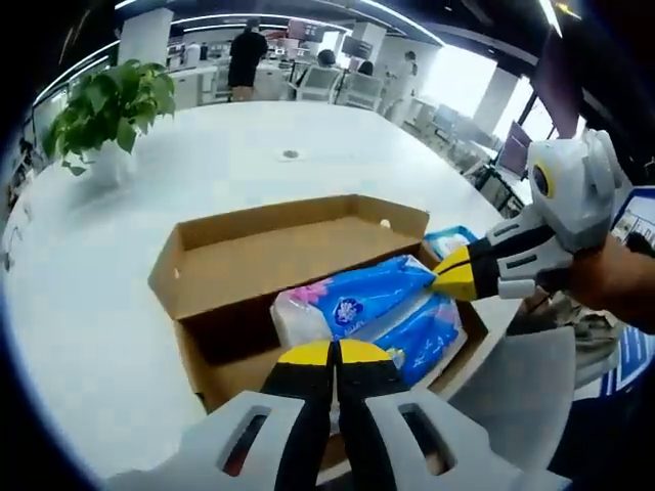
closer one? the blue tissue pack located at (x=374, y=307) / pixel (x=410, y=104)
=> blue tissue pack located at (x=374, y=307)
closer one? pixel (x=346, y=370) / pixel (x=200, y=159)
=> pixel (x=346, y=370)
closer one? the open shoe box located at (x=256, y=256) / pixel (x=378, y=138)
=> open shoe box located at (x=256, y=256)
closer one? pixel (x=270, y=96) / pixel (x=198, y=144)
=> pixel (x=198, y=144)
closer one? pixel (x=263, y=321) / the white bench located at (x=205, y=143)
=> pixel (x=263, y=321)
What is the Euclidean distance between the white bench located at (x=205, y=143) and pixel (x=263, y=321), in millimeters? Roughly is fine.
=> 536
